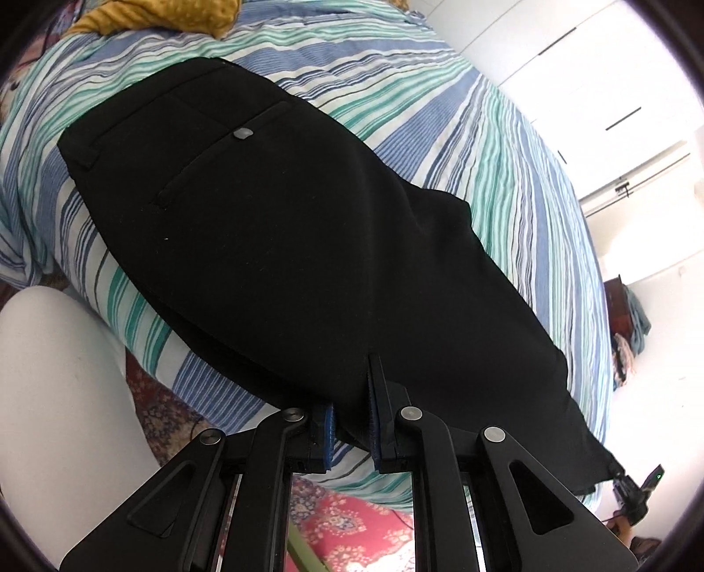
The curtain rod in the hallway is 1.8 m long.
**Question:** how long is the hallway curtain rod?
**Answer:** The hallway curtain rod is 1.8 m long.

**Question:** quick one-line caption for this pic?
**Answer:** A wrist or hand-held gripper camera view of a black garment being gripped on a striped cover, with a second gripper at its far end.

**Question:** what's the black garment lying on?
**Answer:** It's lying on striped fabric in blue, green and white.

**Question:** Could you work out the distance between pixel <466, 105> and the patterned red rug at <352, 523>? Reply in plain English.
**Answer:** approx 1126 mm

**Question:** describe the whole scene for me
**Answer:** A black garment is spread over a bed or similar surface covered in blue, green and white striped fabric, with black gripper jaws at the bottom of the view closing on its near edge. Another dark gripper, with a hand by it, is at the far end of the garment on the right. A red patterned floor covering shows below, with a rounded white object on the left and white cabinet-like panels at the top right.

